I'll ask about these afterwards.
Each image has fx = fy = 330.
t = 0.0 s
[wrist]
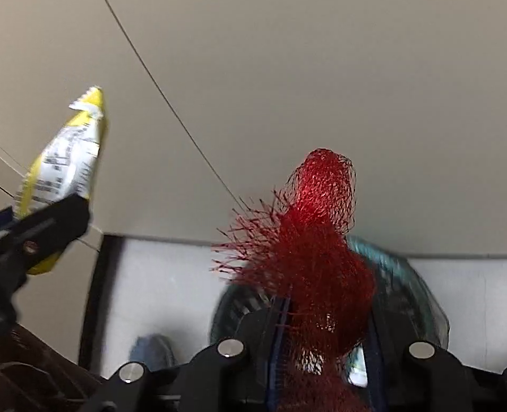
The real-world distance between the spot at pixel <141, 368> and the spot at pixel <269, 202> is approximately 13.8 in.
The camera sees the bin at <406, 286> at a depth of 14.0 in.
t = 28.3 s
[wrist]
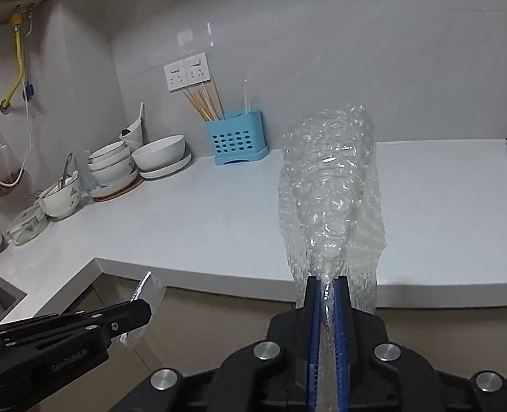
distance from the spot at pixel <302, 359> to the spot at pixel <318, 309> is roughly 1.0 in
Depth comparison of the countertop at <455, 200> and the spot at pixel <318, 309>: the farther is the countertop at <455, 200>.
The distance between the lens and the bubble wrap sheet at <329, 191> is 6.4 in.
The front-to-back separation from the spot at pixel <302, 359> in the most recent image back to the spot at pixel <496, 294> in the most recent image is 8.1 in.
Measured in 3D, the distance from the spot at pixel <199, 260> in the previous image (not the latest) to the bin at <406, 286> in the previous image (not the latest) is 19.6 in.
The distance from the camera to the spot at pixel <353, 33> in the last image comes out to 27.5 in.
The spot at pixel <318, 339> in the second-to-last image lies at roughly 3.9 in from the camera.
